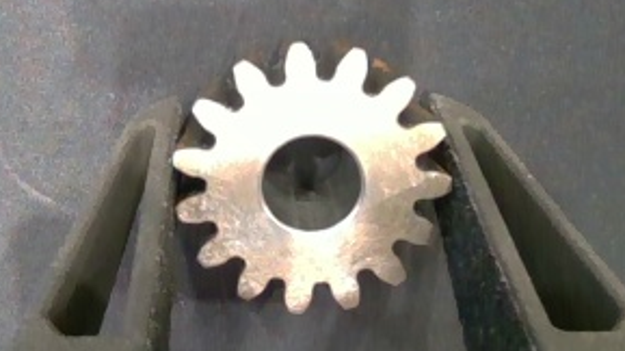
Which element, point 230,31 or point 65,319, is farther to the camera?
point 230,31

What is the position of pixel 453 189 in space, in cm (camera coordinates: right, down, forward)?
(2.1, 0.2, 10.8)

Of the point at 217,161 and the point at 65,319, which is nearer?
the point at 65,319

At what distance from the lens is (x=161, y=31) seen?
12.2cm

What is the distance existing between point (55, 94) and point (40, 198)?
0.020 meters

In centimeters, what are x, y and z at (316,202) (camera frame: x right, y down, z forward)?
(0.0, 0.5, 12.5)

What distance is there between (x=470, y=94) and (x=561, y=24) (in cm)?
1.9

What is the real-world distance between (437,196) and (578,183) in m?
0.038

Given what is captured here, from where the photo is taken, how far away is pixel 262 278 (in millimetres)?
112

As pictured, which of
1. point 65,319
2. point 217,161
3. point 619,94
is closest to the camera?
point 65,319

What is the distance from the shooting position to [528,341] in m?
0.079

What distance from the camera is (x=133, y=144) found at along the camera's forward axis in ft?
0.341

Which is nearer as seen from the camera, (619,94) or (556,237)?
(556,237)

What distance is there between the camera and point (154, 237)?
0.086m

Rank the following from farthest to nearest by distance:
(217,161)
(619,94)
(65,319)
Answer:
1. (619,94)
2. (217,161)
3. (65,319)

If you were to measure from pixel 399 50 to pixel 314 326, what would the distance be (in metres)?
0.055

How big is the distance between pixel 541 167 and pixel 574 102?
0.013 metres

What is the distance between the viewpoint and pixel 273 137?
0.107m

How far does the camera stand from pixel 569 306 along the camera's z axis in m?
0.090

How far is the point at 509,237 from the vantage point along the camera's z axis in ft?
0.299

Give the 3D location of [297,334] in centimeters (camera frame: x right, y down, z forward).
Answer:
(-0.3, 3.1, 13.9)

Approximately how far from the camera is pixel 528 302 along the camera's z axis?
0.082m

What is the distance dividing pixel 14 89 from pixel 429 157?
74mm
